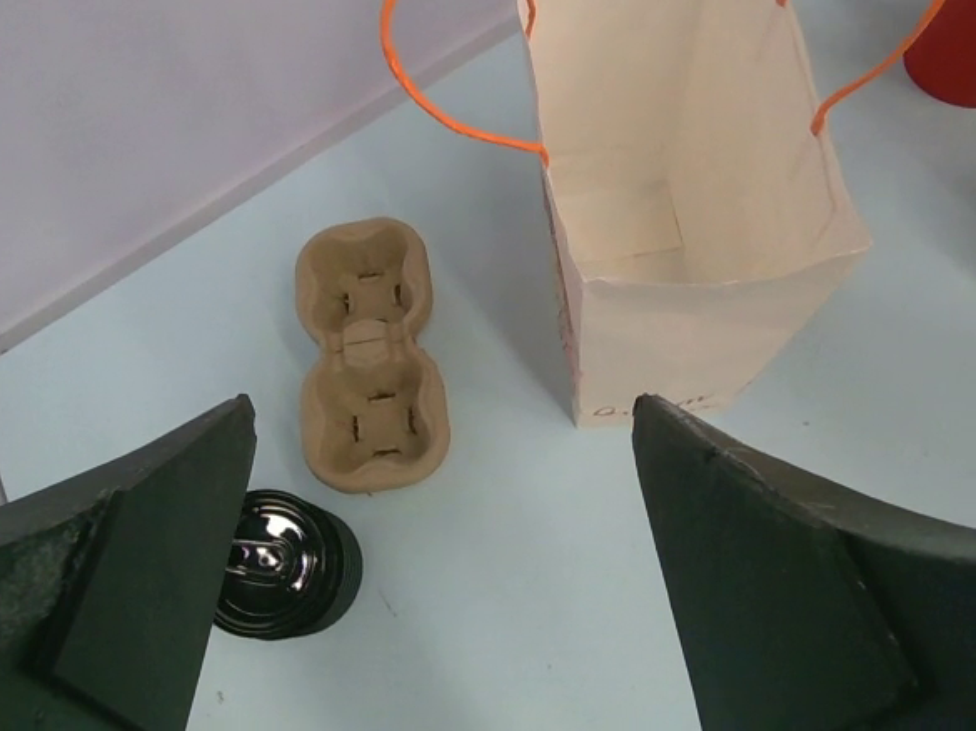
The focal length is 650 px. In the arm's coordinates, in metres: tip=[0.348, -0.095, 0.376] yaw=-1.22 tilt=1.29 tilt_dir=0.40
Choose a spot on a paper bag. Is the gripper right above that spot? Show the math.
Paper bag: at (706, 226)
Spot straight below the gripper: (529, 552)
Error right in the image ~ 0.145 m
Error up in the image ~ 0.215 m
Image right, in the arm's axes = (cos(yaw), sin(yaw)) = (cos(-1.22), sin(-1.22)) = (0.344, -0.939)
Image up, in the arm's axes = (-sin(yaw), cos(yaw)) = (0.939, 0.344)
Move = error right * image right + error up * image up = 0.145 * (0.344, -0.939) + 0.215 * (0.939, 0.344) = (0.252, -0.062) m
New position = tip + move = (0.348, -0.095) + (0.252, -0.062) = (0.600, -0.157) m
Length of the move = sqrt(0.252**2 + (-0.062)**2) = 0.260 m
Lined up (within 0.02 m)? 0.260 >= 0.02, so no
